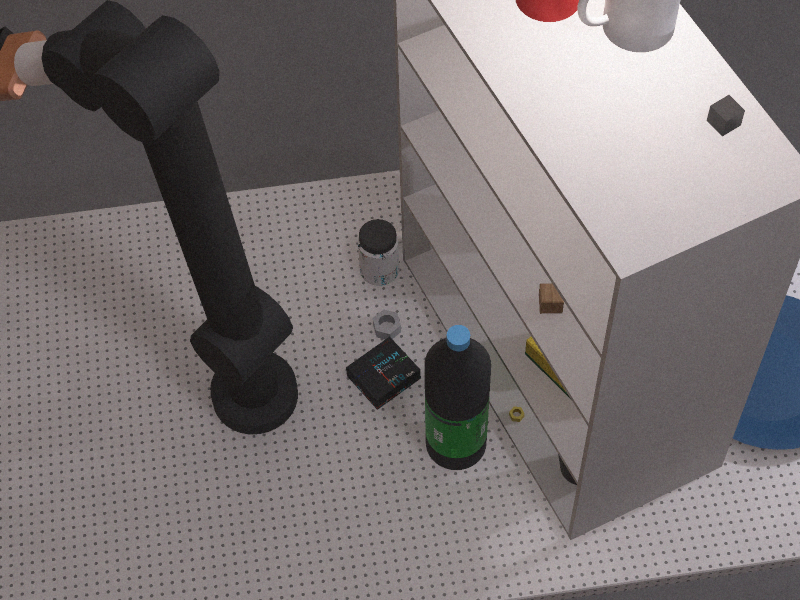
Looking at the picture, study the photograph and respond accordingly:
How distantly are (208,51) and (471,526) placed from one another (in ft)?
2.677

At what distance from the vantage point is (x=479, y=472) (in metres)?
2.173

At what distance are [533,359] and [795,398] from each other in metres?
0.434

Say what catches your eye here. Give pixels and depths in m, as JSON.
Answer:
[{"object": "bottle", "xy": [457, 400], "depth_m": 1.992}, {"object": "box", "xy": [383, 373], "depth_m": 2.227}]

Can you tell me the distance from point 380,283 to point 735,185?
0.835m

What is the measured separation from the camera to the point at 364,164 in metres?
3.464

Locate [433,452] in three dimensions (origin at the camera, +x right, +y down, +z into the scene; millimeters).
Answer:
(48, 216, 2160)

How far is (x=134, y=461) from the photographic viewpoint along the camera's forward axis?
219.4 cm

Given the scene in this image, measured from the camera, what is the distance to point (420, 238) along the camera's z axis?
232.1 cm

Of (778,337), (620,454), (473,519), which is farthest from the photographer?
(778,337)

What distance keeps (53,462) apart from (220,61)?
1.646 m

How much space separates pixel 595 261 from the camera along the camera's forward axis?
5.722 ft

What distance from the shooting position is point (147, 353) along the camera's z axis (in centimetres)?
228.7

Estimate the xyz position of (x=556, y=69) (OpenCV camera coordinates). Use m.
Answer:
(0.172, -0.254, 1.675)

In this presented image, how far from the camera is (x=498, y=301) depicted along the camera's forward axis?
2.114 metres

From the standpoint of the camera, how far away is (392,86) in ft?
11.746

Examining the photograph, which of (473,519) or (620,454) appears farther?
(473,519)

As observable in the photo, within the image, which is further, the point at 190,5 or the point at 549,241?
the point at 190,5
